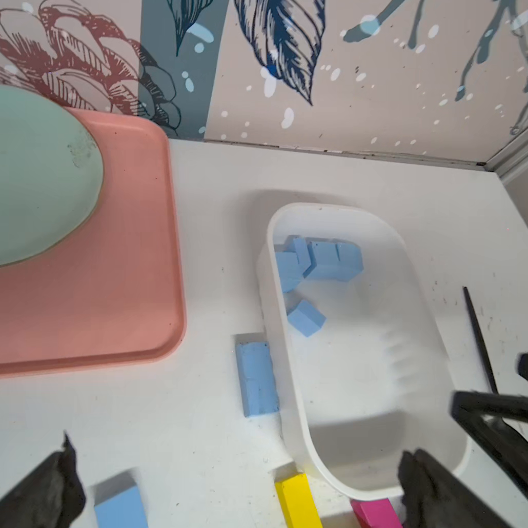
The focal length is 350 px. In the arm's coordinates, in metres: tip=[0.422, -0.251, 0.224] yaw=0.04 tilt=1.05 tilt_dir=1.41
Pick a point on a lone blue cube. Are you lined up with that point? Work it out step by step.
Lone blue cube: pixel (121, 511)
Where the gripper would land, going straight down: (150, 484)
Error right in the image ≈ -0.019 m
Error up in the image ≈ -0.015 m
Image right, in the arm's axes = (cos(yaw), sin(yaw)) = (cos(0.04), sin(0.04)) = (0.999, 0.040)
Image up, in the arm's axes = (-sin(yaw), cos(yaw)) = (-0.040, 0.999)
Move = error right · image right + error up · image up = -0.019 · (0.999, 0.040) + (-0.015) · (-0.040, 0.999) = (-0.018, -0.016) m
New position = tip + move = (0.422, -0.251) + (-0.018, -0.016) = (0.404, -0.267) m
Distance to move = √((-0.018)² + (-0.016)²) = 0.024 m
Lined up (within 0.02 m)? 0.024 ≥ 0.02, so no
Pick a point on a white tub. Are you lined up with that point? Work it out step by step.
White tub: pixel (360, 386)
Where the gripper would land, going straight down: (150, 484)
Error right in the image ≈ 0.200 m
Error up in the image ≈ 0.082 m
Image right, in the arm's axes = (cos(yaw), sin(yaw)) = (cos(0.04), sin(0.04)) = (0.999, 0.040)
Image up, in the arm's axes = (-sin(yaw), cos(yaw)) = (-0.040, 0.999)
Move = error right · image right + error up · image up = 0.200 · (0.999, 0.040) + 0.082 · (-0.040, 0.999) = (0.197, 0.090) m
New position = tip + move = (0.422, -0.251) + (0.197, 0.090) = (0.619, -0.161) m
Distance to move = √(0.197² + 0.090²) = 0.217 m
Lined up (within 0.02 m)? 0.217 ≥ 0.02, so no
